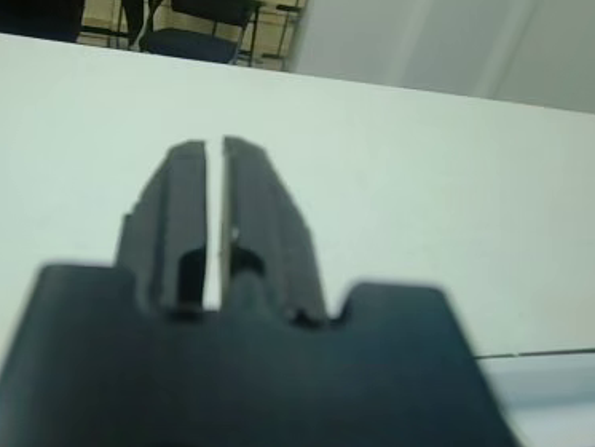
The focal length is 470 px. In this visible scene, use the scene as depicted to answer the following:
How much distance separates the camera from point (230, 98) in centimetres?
52.4

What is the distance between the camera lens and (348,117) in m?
0.55

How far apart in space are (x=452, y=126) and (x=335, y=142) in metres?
0.21

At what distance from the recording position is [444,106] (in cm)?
70.8

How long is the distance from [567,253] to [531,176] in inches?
6.12

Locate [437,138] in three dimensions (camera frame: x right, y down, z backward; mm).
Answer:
(156, -97, -561)

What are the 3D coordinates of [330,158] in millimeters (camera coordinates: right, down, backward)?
(29, -58, -427)

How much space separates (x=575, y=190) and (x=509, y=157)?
0.244ft

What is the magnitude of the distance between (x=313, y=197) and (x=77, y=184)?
0.547ft

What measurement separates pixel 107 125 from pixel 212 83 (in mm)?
210

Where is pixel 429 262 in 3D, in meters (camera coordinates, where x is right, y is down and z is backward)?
(0.080, 0.023, -0.311)

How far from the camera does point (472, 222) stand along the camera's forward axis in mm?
379

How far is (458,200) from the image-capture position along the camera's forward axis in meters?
0.41

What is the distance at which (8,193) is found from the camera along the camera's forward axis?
25.8 centimetres

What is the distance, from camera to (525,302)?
299mm

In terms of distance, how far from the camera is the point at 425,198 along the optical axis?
397mm

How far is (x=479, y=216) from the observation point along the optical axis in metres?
0.39
